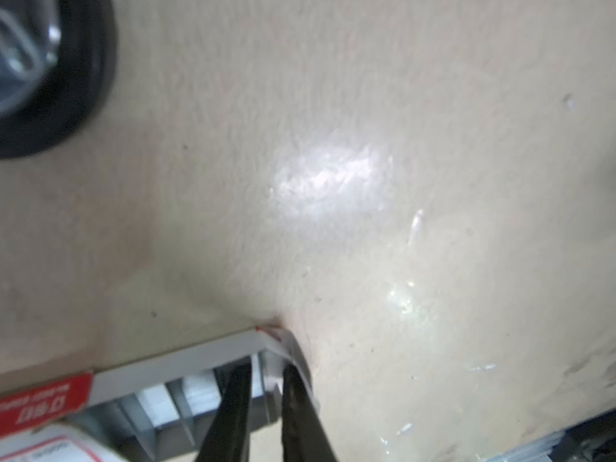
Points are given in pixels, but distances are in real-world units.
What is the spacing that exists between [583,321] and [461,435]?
0.095m

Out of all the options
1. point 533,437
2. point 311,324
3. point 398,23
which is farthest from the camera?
point 533,437

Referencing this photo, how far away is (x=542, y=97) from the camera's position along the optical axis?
7.6 cm

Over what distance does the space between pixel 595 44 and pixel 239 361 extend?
112 mm

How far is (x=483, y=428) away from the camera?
20.6 centimetres

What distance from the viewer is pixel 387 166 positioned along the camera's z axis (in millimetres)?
71

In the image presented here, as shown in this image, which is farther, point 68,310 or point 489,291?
point 489,291

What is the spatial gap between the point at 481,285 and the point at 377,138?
0.242 ft

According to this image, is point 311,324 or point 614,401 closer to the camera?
point 311,324

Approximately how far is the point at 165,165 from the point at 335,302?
6.1cm

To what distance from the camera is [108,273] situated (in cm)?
6.1

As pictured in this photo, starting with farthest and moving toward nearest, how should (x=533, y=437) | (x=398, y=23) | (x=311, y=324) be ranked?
(x=533, y=437)
(x=311, y=324)
(x=398, y=23)

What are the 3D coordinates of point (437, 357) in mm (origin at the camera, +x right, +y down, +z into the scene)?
(52, 48, 134)

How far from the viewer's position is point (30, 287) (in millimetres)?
56

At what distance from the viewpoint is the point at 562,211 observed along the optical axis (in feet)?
0.341

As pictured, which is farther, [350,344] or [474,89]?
[350,344]

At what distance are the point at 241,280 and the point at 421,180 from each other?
5.1cm

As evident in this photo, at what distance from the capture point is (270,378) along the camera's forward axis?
97 mm

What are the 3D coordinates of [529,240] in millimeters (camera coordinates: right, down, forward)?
(70, 2, 107)

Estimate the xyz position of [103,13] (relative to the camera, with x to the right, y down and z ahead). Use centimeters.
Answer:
(-2.9, -2.9, 3.6)

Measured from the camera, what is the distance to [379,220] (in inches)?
3.14

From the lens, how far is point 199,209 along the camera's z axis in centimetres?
6.0

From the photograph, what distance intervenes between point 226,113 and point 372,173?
0.118ft
